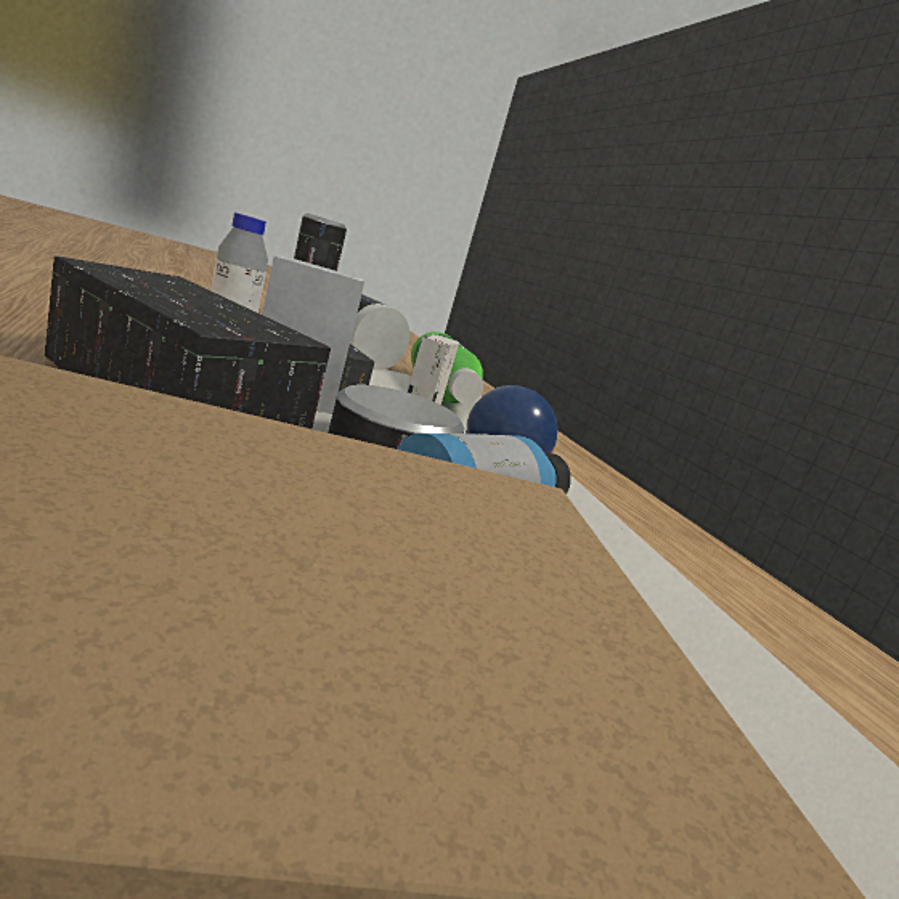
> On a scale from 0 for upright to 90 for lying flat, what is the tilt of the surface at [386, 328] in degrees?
0 deg.
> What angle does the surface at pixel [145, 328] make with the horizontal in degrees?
90 deg.
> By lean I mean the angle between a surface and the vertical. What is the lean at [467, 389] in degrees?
0 deg.
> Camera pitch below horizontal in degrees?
17 deg.
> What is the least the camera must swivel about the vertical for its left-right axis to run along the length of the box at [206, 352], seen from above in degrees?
38 deg.
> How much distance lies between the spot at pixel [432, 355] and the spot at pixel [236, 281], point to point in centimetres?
22.5 centimetres.
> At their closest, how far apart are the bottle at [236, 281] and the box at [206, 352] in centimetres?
15.2 centimetres.
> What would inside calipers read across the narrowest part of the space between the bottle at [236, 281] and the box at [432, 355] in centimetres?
19.6 centimetres.
